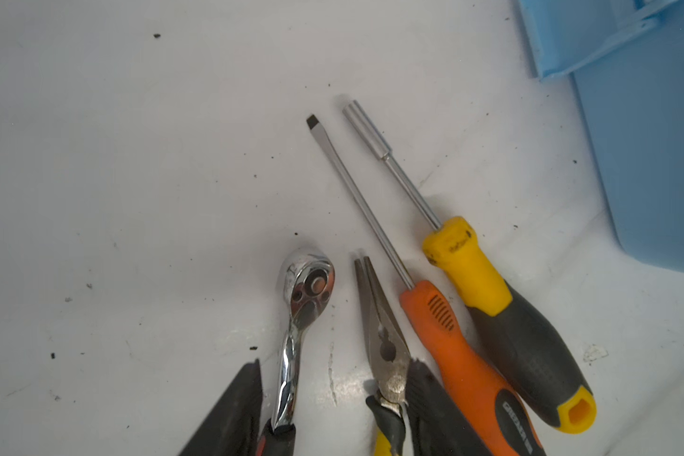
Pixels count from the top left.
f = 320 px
**Suppose the camera were aimed squarely at the loose ratchet wrench @ (304, 299). Which way, left or right, should it pan to center the orange screwdriver @ (460, 357)?
[A] right
[B] left**
A

**If a cursor that belongs on the loose ratchet wrench @ (304, 299) sat on the orange screwdriver @ (460, 357) instead, which way would it be off, left or right?
[A] right
[B] left**
A

